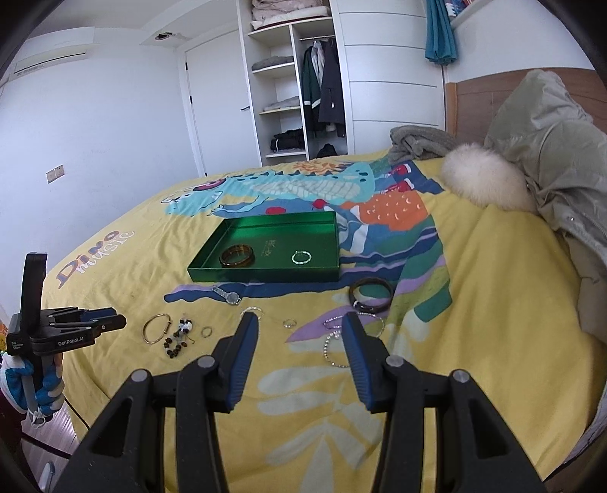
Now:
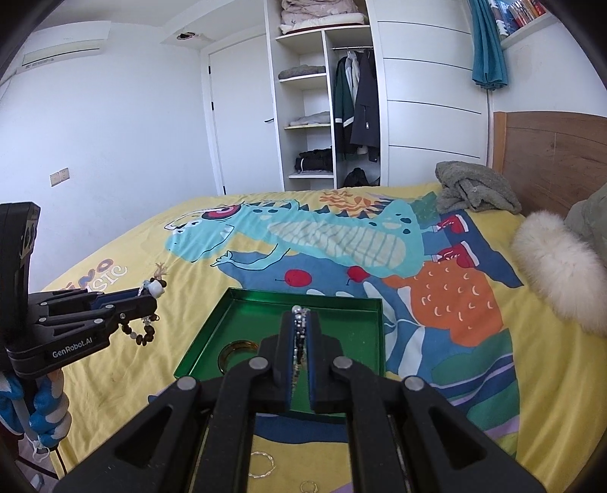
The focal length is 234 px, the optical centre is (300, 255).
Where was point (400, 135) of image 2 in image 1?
[362, 111]
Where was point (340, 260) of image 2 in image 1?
[307, 198]
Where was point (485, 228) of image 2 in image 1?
[424, 168]
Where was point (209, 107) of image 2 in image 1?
[187, 101]
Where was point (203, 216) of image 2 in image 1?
[194, 190]
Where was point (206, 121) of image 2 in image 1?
[186, 113]
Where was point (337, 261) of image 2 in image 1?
[304, 198]
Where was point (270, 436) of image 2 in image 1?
[259, 295]
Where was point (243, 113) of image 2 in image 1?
[220, 104]
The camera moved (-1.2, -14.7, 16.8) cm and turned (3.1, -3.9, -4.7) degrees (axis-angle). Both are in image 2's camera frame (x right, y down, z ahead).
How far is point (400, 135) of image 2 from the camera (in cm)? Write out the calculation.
Same point in image 1: (362, 111)
Lens distortion: too large to triangulate
Depth by eye ≈ 120.8 cm
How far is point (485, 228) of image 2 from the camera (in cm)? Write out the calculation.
Same point in image 1: (424, 168)
Lens distortion: too large to triangulate
Depth by eye ≈ 48.0 cm
